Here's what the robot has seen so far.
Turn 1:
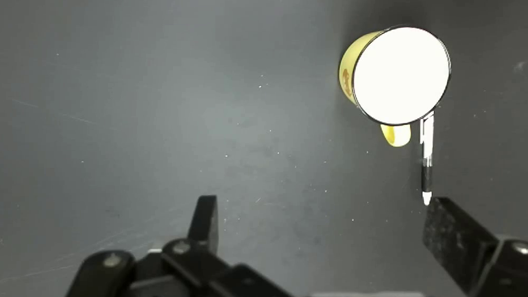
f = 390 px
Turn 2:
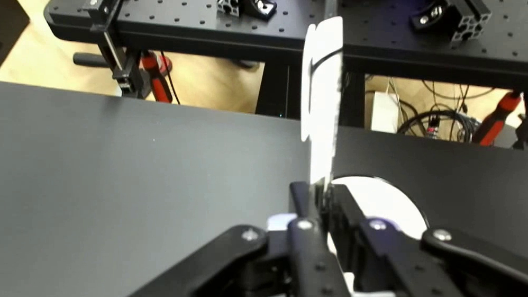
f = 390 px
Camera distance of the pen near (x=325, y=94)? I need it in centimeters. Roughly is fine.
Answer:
Around 15cm
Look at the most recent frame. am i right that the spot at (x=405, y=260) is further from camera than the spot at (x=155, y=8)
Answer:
No
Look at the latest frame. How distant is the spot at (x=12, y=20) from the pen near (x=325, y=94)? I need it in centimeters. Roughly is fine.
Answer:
Around 195cm
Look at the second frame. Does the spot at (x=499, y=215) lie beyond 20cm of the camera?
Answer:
Yes
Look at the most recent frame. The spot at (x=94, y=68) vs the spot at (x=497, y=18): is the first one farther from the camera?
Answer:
Yes
